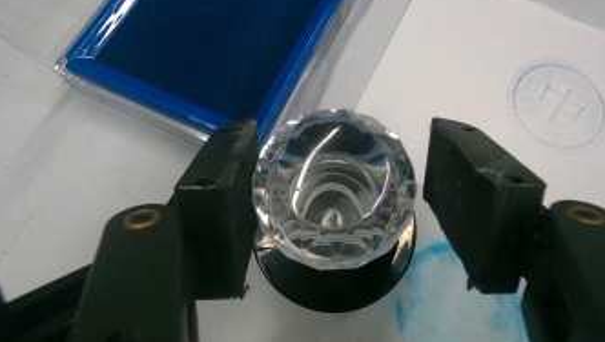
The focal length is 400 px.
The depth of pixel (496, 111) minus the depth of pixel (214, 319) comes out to 2.2 centimetres.
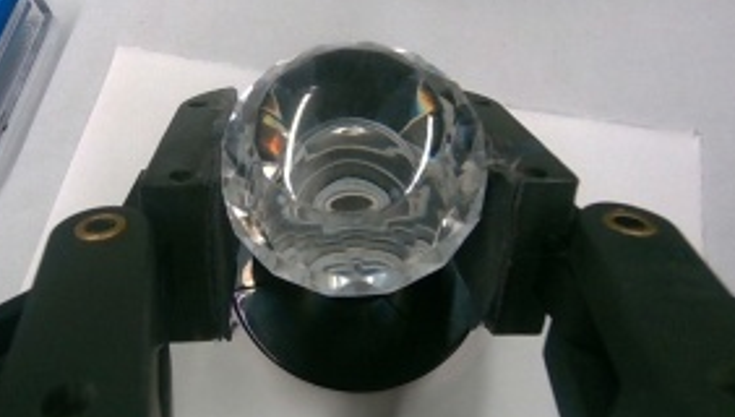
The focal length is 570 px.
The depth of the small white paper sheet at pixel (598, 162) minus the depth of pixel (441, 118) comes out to 4.1 centimetres.
